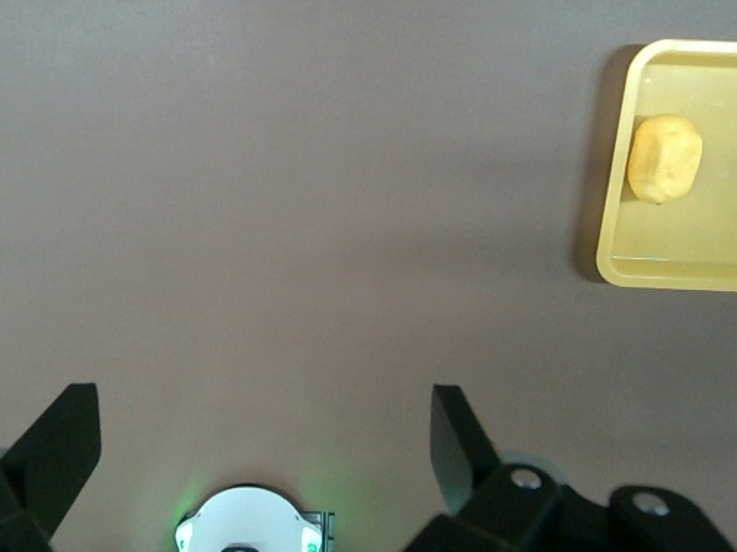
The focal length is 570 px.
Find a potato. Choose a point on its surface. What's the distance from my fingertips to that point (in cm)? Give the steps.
Where the fingertips would meet: at (266, 422), depth: about 16.4 cm
Potato: at (664, 159), depth: about 55.8 cm
Forward = object depth - fingertip depth = 55.8 - 16.4 = 39.4 cm
Right of the fingertips: about 37.2 cm
Down from the fingertips: about -11.1 cm
Straight-line distance = sqrt(forward^2 + right^2 + down^2) = sqrt(39.4^2 + 37.2^2 + (-11.1)^2) = 55.3 cm
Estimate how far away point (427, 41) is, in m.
0.578
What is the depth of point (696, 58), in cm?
56.0
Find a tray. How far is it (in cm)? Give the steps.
Location: (696, 242)
Edges: (679, 287), (689, 41)
Size in pixels = sqrt((689 - 679)^2 + (287 - 41)^2) = 246 px
Actual size: about 25.6 cm
Distance = focal length * actual size / size in pixels = 570 * 25.6 / 246 = 59.3 cm
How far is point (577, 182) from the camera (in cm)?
60.4
